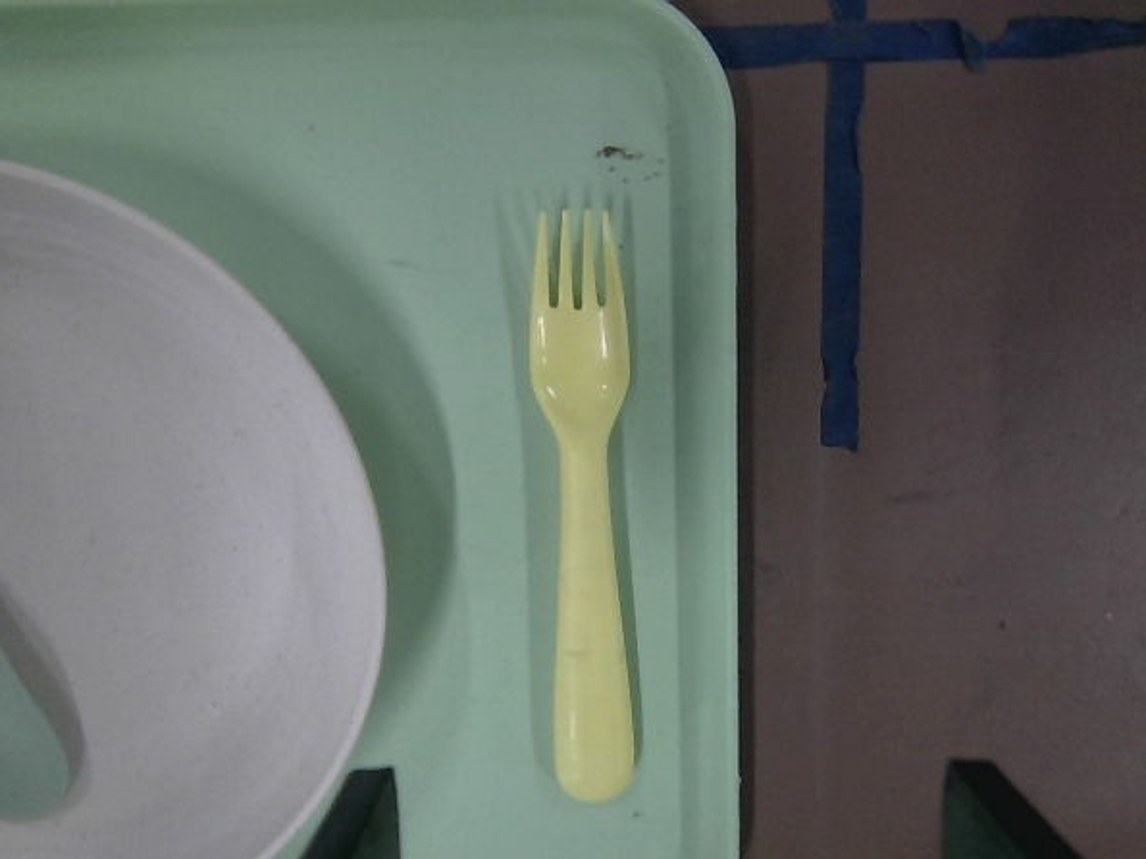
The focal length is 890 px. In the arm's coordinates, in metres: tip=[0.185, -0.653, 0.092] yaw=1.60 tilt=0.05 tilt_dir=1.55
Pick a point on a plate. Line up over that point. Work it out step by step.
Plate: pixel (170, 540)
Spot straight below the gripper: (630, 644)
Gap right in the picture ≈ -0.119 m
Gap up in the picture ≈ 0.032 m
Picture right, in the arm's axes = (cos(yaw), sin(yaw)) = (cos(1.60), sin(1.60)) = (-0.029, 1.000)
Picture up, in the arm's axes = (-sin(yaw), cos(yaw)) = (-1.000, -0.029)
Move = gap right × picture right + gap up × picture up = -0.119 × (-0.029, 1.000) + 0.032 × (-1.000, -0.029) = (-0.029, -0.120) m
Goal = tip + move = (0.185, -0.653) + (-0.029, -0.120) = (0.156, -0.773) m
Length of the move = √((-0.029)² + (-0.120)²) = 0.123 m
Lined up before the move (within 0.02 m)? 0.123 ≥ 0.02, so no
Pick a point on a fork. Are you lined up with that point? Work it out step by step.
Fork: pixel (586, 559)
Spot straight below the gripper: (630, 644)
Gap right in the picture ≈ -0.011 m
Gap up in the picture ≈ 0.024 m
Picture right, in the arm's axes = (cos(yaw), sin(yaw)) = (cos(1.60), sin(1.60)) = (-0.029, 1.000)
Picture up, in the arm's axes = (-sin(yaw), cos(yaw)) = (-1.000, -0.029)
Move = gap right × picture right + gap up × picture up = -0.011 × (-0.029, 1.000) + 0.024 × (-1.000, -0.029) = (-0.024, -0.012) m
Goal = tip + move = (0.185, -0.653) + (-0.024, -0.012) = (0.161, -0.665) m
Length of the move = √((-0.024)² + (-0.012)²) = 0.027 m
Lined up (within 0.02 m)? 0.027 ≥ 0.02, so no
